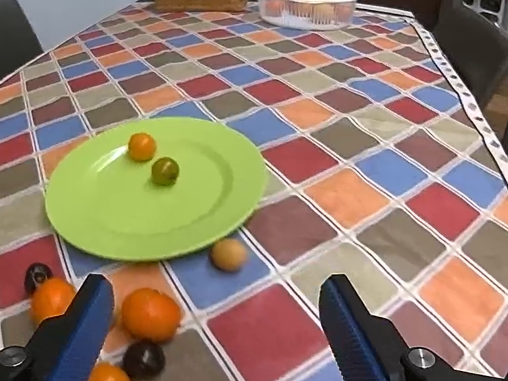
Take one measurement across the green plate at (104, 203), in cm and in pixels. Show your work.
Physical size ≈ 21.7 cm
Edge pixels: (45, 203), (266, 175)
Apparent size = √((266 - 45)² + (203 - 175)²) = 223 px
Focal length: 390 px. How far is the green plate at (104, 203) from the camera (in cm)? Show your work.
Distance from the camera = focal length × physical size / apparent size = 390 × 21.7 / 223 = 38.0 cm
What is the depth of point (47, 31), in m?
1.42
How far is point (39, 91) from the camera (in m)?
0.62
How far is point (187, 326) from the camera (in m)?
0.27
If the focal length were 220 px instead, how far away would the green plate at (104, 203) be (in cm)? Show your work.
Distance from the camera = focal length × physical size / apparent size = 220 × 21.7 / 223 = 21.4 cm
